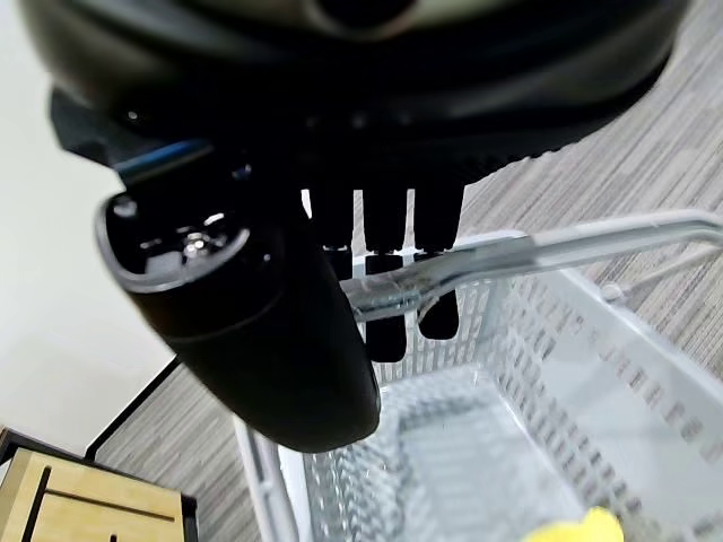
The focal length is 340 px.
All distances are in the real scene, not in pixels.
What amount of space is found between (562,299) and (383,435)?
0.222 meters

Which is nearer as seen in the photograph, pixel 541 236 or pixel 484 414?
pixel 541 236

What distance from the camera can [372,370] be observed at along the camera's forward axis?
7.8cm

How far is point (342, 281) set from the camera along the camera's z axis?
0.109 metres

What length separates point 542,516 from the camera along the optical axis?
1.049ft

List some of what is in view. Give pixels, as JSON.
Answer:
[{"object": "metal handle", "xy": [541, 255]}]

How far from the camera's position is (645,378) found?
232mm

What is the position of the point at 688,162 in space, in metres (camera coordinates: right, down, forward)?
(0.795, -0.288, 0.816)

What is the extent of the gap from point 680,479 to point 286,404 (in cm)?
30.2

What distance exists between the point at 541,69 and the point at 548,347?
12.10 inches

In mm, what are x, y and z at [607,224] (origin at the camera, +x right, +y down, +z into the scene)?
(104, -24, 143)

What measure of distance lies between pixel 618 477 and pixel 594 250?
244 mm

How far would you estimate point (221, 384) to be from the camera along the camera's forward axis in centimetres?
6.3

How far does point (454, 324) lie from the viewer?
14.8 cm

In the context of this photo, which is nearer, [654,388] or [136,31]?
[136,31]

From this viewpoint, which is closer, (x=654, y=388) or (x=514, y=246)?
(x=514, y=246)

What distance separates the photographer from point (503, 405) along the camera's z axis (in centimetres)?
36.9

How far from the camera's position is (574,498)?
324 millimetres
